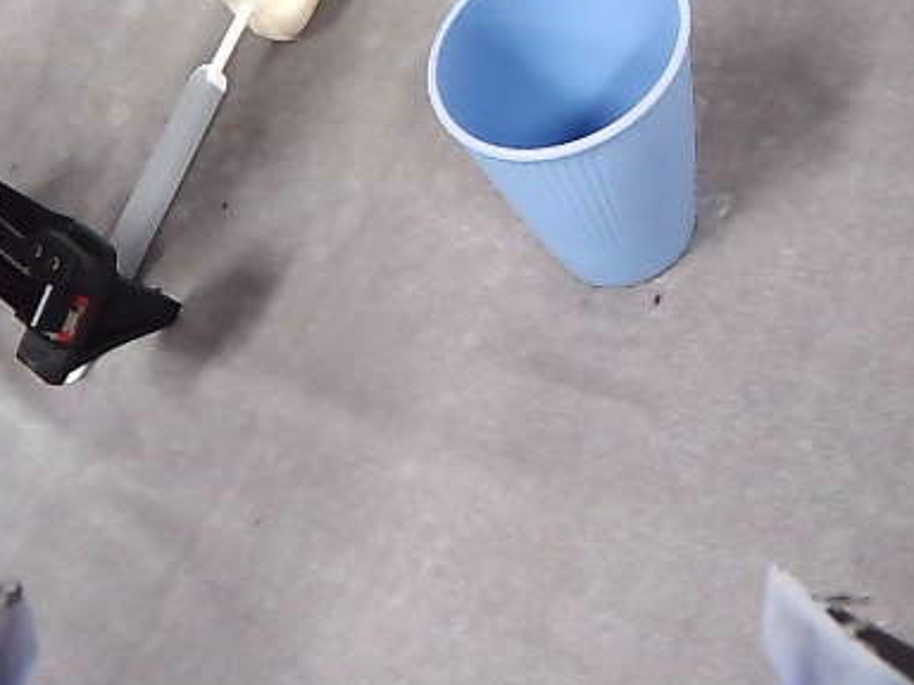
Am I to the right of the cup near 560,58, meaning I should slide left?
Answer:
No
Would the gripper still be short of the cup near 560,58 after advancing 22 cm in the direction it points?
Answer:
Yes
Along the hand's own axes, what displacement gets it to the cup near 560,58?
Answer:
5.3 cm right / 5.0 cm up / 28.2 cm forward
